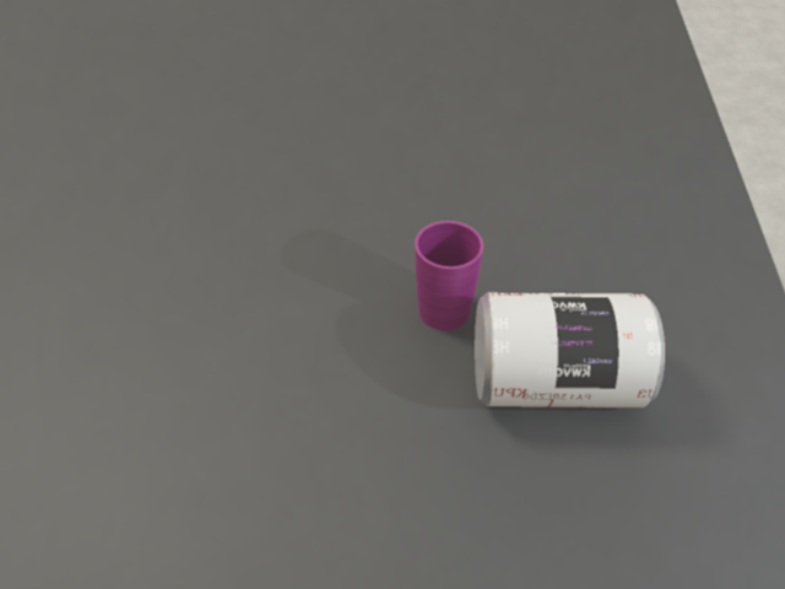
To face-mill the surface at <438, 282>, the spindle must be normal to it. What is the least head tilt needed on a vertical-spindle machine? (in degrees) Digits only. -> 88
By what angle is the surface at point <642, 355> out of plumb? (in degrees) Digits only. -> 48
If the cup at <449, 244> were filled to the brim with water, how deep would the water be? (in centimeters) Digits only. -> 7
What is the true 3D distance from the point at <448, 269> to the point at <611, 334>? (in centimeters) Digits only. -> 11
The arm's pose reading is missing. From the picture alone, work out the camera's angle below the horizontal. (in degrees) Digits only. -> 48
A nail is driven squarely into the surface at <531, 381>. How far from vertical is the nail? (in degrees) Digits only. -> 69
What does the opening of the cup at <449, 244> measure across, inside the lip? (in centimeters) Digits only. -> 4
